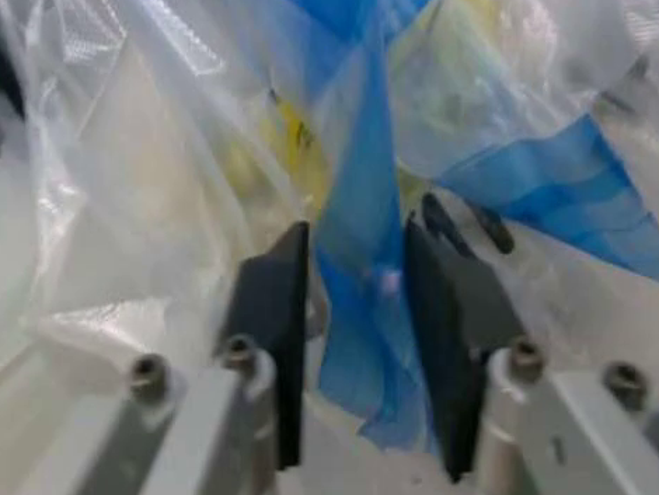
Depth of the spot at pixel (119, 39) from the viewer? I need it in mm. 164 millimetres, roughly.
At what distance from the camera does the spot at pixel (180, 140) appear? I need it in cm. Looks like 17.2 centimetres.
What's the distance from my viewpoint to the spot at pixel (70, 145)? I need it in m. About 0.165 metres from the camera.
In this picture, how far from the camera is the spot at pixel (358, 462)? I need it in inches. 9.1 inches from the camera.
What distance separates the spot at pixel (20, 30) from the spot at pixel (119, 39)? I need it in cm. 3.3 centimetres or so.
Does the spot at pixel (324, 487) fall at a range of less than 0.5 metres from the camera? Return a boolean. true
